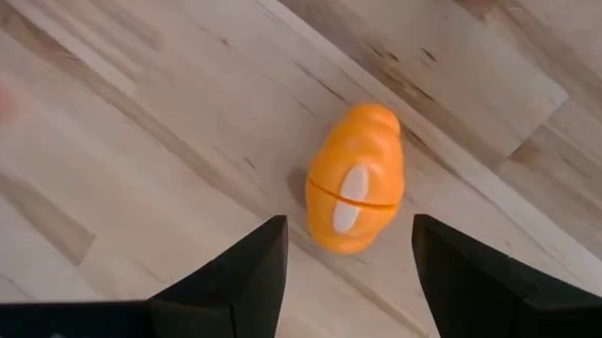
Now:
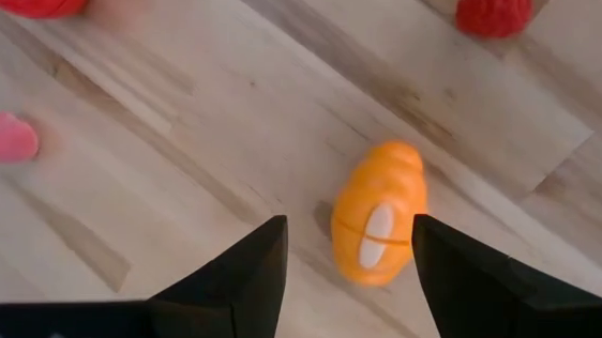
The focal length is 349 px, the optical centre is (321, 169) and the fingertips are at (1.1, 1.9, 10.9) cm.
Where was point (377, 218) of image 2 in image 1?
[352, 181]
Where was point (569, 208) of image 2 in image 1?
[542, 175]
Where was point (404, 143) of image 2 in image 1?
[381, 106]
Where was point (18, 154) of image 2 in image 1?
out of view
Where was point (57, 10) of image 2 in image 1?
out of view
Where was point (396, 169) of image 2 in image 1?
[373, 132]
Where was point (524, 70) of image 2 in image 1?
[503, 30]
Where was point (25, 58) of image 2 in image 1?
out of view
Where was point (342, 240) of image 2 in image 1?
[316, 205]
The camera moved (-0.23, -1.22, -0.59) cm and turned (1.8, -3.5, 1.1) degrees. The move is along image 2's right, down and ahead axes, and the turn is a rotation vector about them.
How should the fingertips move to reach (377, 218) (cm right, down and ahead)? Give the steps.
Same point in image 1: (352, 181)
Lens distortion: small
With the camera's turn undone = (352, 181) rotated by (-1.8, 3.5, -1.1) degrees = (374, 191)
Shift in y = 191 - 218 = -27 px
Pixels from centre = 191 - 169 = 22 px
Depth = (focal length · move down - pixels from centre · move ahead) / shift = (349 · (-1.22) - 22 · (-0.59)) / (-27) = (-425.78 - (-12.98)) / (-27) = -412.8 / (-27) = 15.3 cm
Right of the camera = (x - centre x) · depth / focal length = (377 - 321) · 15.3 / 349 = 2.5 cm
Down from the camera = (y - centre y) · depth / focal length = (218 - 169) · 15.3 / 349 = 2.1 cm
Offset = (right, down, depth) - fingertips = (2.5, 2.1, 15.3) - (1.1, 1.9, 10.9) = (1.4, 0.2, 4.4) cm
Between the fingers? no
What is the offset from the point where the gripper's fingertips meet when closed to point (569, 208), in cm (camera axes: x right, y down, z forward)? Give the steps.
Same point in image 1: (542, 175)
Lens distortion: small
With the camera's turn undone = (542, 175) rotated by (-1.8, 3.5, -1.1) degrees = (574, 182)
Shift in y = 182 - 208 = -26 px
Pixels from centre = 182 - 169 = 13 px
Depth = (focal length · move down - pixels from centre · move ahead) / shift = (349 · (-1.22) - 13 · (-0.59)) / (-26) = (-425.78 - (-7.67)) / (-26) = -418.11 / (-26) = 16.1 cm
Right of the camera ≈ 11.6 cm
Down from the camera ≈ 1.8 cm
Offset = (right, down, depth) - fingertips = (11.6, 1.8, 16.1) - (1.1, 1.9, 10.9) = (10.5, -0.1, 5.2) cm
Between the fingers? no
